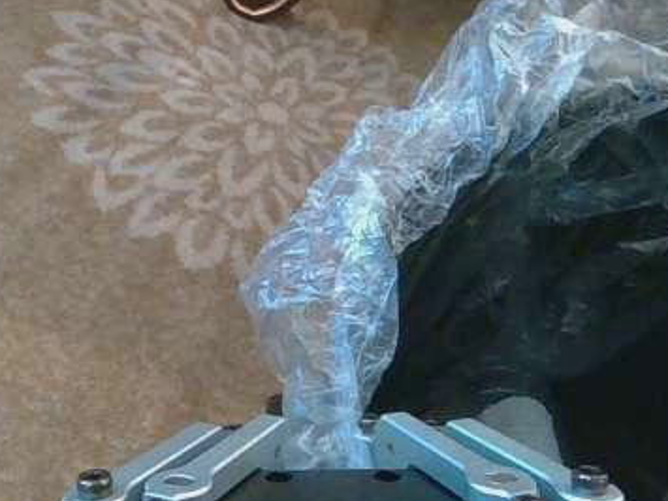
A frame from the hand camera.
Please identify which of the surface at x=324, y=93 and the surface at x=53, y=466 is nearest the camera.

The surface at x=53, y=466

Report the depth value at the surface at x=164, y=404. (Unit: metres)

0.499 metres

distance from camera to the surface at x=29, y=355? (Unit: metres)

0.482 metres

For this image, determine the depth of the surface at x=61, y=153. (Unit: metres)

0.600 metres

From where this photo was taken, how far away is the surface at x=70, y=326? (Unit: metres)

0.506 metres

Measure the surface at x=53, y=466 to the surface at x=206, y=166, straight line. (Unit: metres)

0.300 metres

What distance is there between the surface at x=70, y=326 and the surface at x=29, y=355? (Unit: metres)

0.035 metres

